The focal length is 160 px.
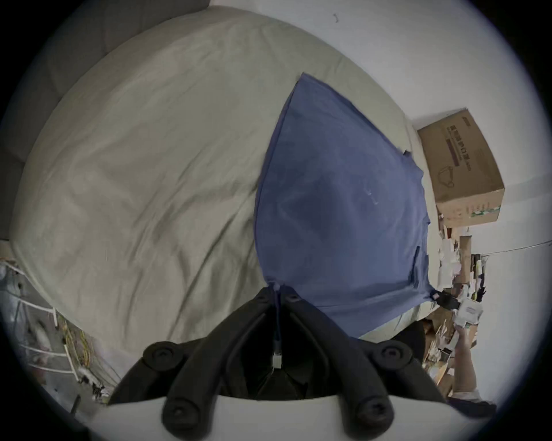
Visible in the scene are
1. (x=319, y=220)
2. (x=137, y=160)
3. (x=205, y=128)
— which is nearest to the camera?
(x=137, y=160)

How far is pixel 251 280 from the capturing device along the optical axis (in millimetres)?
184

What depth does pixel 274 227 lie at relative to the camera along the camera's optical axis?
0.661 feet

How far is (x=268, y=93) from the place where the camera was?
0.764 feet

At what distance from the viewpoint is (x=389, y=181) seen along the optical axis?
346mm

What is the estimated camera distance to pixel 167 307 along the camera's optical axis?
140 mm

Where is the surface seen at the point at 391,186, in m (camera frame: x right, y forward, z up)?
(0.294, 0.347, 0.089)

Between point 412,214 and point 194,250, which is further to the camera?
point 412,214

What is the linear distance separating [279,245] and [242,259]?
0.048 meters

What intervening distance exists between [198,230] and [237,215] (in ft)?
0.156

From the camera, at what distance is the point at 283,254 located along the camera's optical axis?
0.661ft

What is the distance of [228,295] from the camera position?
6.71 inches

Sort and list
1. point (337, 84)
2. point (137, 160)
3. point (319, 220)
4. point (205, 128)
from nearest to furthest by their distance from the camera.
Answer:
point (137, 160), point (205, 128), point (319, 220), point (337, 84)

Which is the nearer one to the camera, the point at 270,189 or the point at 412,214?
the point at 270,189

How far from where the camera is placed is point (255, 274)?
186mm

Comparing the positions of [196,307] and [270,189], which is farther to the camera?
[270,189]

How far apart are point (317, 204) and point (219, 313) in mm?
197

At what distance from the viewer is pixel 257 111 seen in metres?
0.217

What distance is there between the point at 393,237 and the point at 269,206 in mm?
317

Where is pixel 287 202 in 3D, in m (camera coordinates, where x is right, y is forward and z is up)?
(0.015, 0.215, 0.025)

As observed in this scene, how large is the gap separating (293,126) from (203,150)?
0.151 m

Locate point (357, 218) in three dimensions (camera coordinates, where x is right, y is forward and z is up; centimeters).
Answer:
(14.5, 26.9, 0.5)

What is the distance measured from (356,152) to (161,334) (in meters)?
0.450
